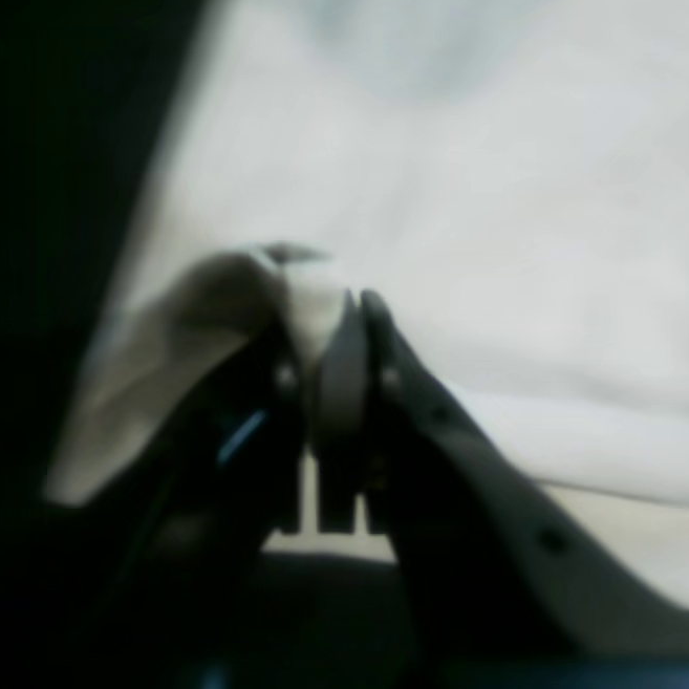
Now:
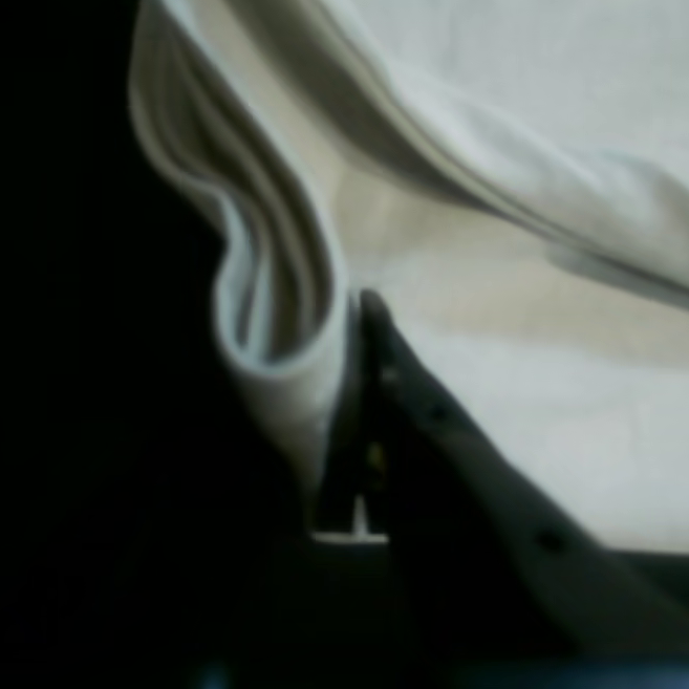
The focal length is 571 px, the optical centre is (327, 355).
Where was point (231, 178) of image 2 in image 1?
out of view
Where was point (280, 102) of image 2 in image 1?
out of view
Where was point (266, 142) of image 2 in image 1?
out of view
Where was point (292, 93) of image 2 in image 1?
out of view
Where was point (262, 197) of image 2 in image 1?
out of view
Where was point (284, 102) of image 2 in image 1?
out of view
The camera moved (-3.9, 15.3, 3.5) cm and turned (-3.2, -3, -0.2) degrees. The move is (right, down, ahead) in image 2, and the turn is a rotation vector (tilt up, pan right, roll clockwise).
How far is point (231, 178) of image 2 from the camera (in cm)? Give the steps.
Same point in image 1: out of view, so can't triangulate
Estimated depth ≈ 11.4 cm
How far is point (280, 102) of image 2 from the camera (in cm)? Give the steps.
Same point in image 1: out of view, so can't triangulate
Estimated depth ≈ 12.3 cm
